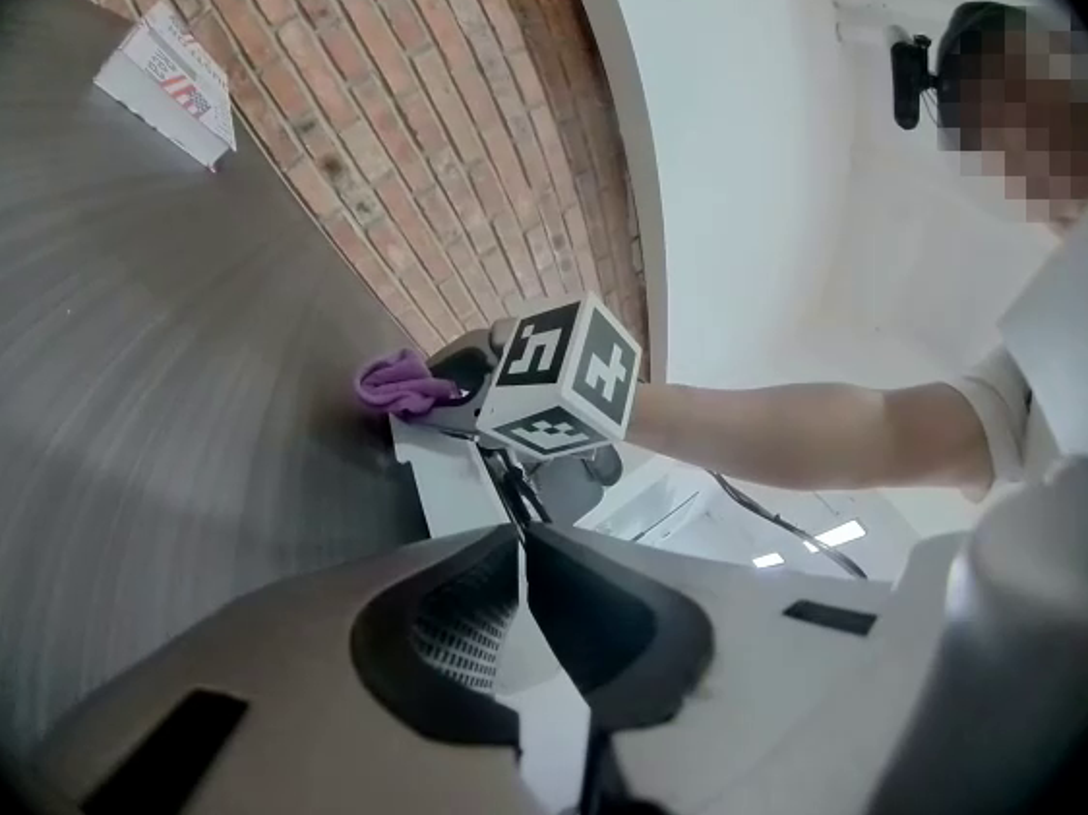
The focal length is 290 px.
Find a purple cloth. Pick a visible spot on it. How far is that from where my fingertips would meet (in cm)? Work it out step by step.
Where the fingertips would meet: pixel (533, 514), depth ≈ 11.0 cm
Purple cloth: pixel (397, 384), depth ≈ 24.3 cm
Forward = object depth - fingertip depth = 24.3 - 11.0 = 13.3 cm
Right of the fingertips ≈ -10.8 cm
Down from the fingertips ≈ -5.0 cm
Straight-line distance = √(forward² + right² + down²) = √(13.3² + (-10.8)² + (-5.0)²) = 17.8 cm
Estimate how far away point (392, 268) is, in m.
0.58
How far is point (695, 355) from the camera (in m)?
1.06
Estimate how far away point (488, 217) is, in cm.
59.9
